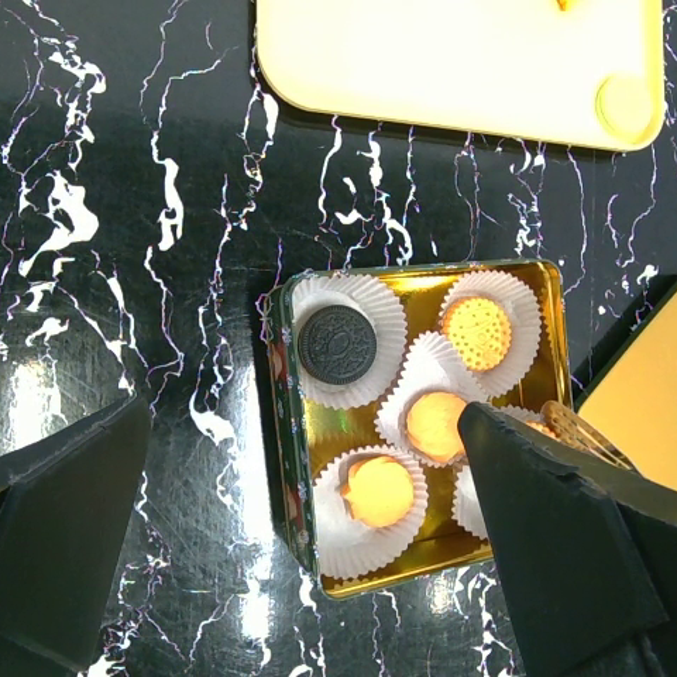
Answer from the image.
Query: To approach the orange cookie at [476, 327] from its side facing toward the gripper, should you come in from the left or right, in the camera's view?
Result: left
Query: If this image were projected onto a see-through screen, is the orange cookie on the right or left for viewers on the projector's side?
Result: right
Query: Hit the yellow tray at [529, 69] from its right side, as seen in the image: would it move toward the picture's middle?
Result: yes
